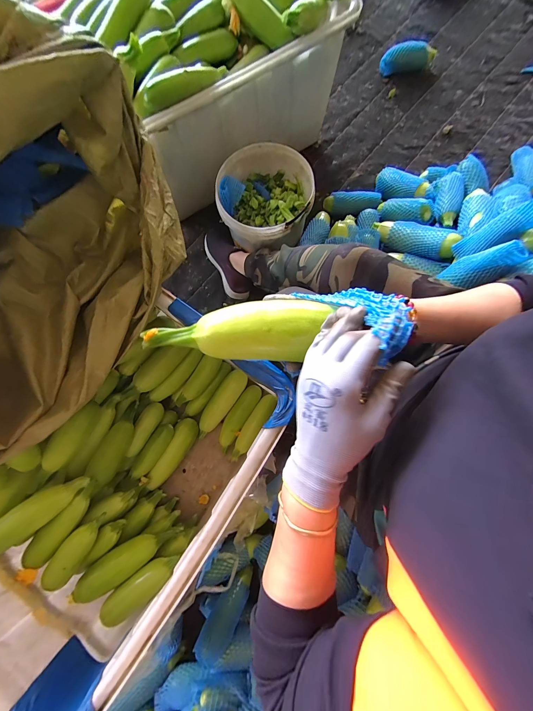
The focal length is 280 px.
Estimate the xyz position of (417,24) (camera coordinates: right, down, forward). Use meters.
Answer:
(0.565, -1.243, 1.055)

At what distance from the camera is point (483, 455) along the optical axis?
211 mm

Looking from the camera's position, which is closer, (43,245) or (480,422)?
(480,422)

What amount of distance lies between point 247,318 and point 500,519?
0.853ft

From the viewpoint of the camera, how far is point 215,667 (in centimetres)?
63.1

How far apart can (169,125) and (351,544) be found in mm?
1140

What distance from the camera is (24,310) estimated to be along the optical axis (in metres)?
0.481

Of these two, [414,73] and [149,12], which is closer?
[149,12]

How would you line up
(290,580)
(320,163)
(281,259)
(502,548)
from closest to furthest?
(502,548)
(290,580)
(281,259)
(320,163)

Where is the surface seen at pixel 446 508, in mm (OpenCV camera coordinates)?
(135, 115, 211)

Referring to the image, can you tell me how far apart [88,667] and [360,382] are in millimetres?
756

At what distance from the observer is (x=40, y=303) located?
1.622 feet

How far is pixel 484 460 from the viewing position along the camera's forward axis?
208 mm

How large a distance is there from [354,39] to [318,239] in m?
0.931

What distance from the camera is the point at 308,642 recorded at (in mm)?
255

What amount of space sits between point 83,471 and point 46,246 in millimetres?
499

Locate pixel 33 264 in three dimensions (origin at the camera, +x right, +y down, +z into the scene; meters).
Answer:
(-0.425, -0.165, 0.499)

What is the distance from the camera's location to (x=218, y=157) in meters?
0.858

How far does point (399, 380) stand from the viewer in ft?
0.795

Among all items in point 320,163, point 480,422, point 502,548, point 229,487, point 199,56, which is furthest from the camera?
point 320,163

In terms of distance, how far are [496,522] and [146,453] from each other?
0.744 meters

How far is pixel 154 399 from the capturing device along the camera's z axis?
2.505 ft

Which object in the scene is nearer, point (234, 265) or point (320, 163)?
point (234, 265)
